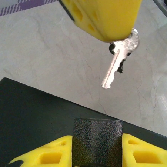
Q: How far in front of the tool tip does the key at [119, 64] sit along the tool axis, ignoring sideways offset, in cm?
A: 0.8 cm
Q: Fingertips to the padlock at [97, 142]: how far, in cm?
A: 1.0 cm
Q: The black box at [20, 122]: nearer than 5 cm to the end effector's fingertips?
A. Yes
B. No
A: B
